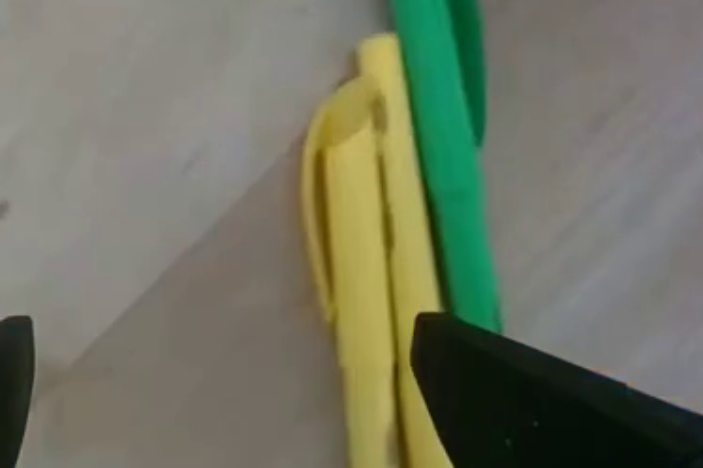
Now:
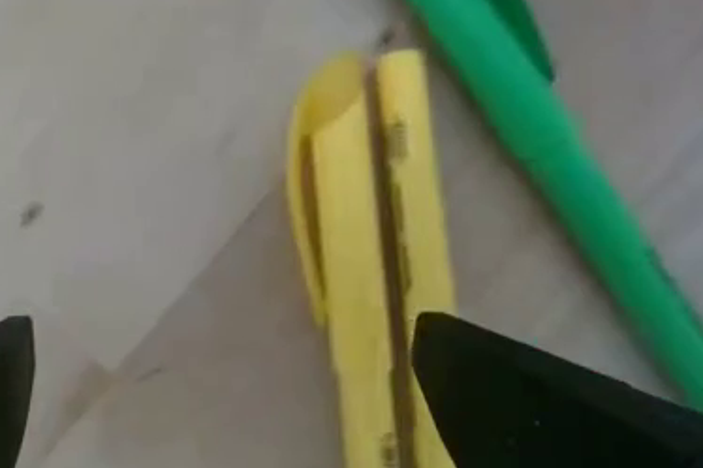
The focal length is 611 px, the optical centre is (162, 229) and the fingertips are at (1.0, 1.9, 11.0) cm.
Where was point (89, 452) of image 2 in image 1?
[55, 447]
